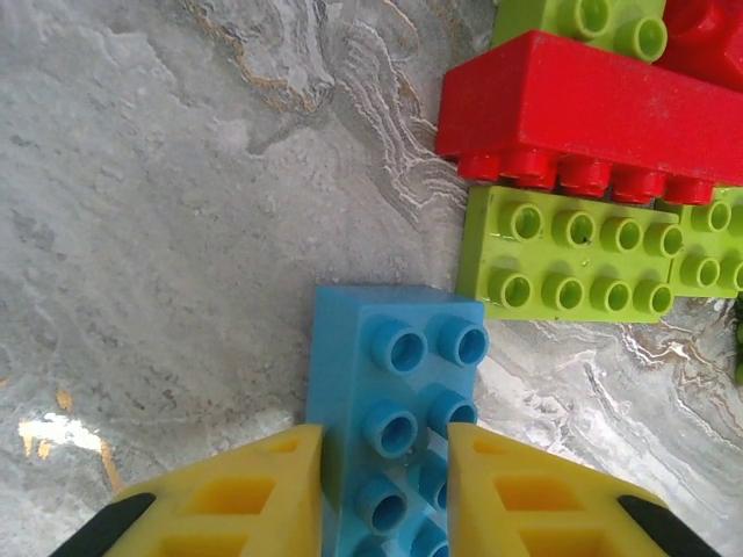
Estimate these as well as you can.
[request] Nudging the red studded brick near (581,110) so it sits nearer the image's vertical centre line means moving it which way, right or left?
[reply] left
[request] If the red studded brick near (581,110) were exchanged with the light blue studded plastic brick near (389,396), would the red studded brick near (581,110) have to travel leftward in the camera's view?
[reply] yes
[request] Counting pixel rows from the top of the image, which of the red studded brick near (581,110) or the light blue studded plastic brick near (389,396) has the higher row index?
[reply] the light blue studded plastic brick
